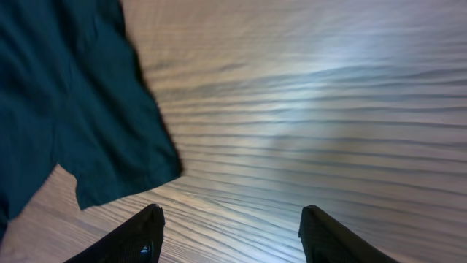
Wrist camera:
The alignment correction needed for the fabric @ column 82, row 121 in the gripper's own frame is 6.5 in left and 1.1 in down.
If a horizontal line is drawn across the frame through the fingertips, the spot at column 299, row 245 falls below it.
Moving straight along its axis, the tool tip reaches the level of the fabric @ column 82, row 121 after 6.6 in.
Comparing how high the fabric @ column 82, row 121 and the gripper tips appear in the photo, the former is higher.
